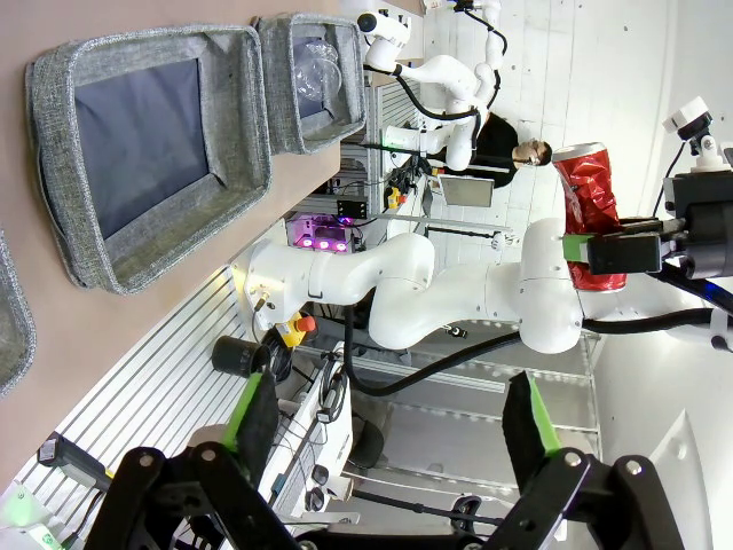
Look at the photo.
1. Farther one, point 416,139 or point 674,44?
Point 674,44
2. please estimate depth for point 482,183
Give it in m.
2.66 meters
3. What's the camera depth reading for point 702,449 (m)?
1.58 meters
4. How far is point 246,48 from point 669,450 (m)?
2.81 meters
